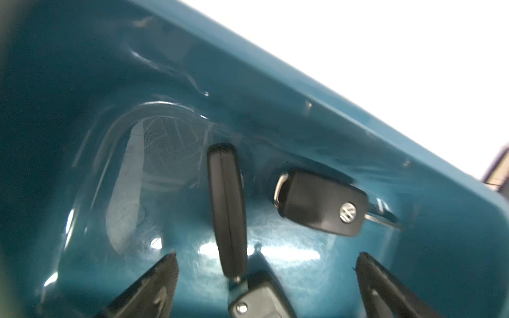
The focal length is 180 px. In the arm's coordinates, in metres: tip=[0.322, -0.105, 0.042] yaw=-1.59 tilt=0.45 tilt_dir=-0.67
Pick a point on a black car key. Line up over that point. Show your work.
Black car key: at (227, 209)
Going straight down, the gripper lands at: (252, 235)
Offset right in the image ≈ -0.019 m
Offset up in the image ≈ 0.030 m
Image right, in the arm's axes = (cos(yaw), sin(yaw)) = (cos(-1.59), sin(-1.59)) = (-0.019, -1.000)
Image up, in the arm's axes = (-sin(yaw), cos(yaw)) = (1.000, -0.019)
Move = offset right * image right + offset up * image up = -0.019 * (-0.019, -1.000) + 0.030 * (1.000, -0.019) = (0.030, 0.018) m
Goal = tip + move = (0.322, -0.105) + (0.030, 0.018) = (0.352, -0.087) m
Distance to move = sqrt(0.030^2 + 0.018^2) = 0.035 m
Lined up before moving (within 0.02 m)? 0.035 >= 0.02, so no
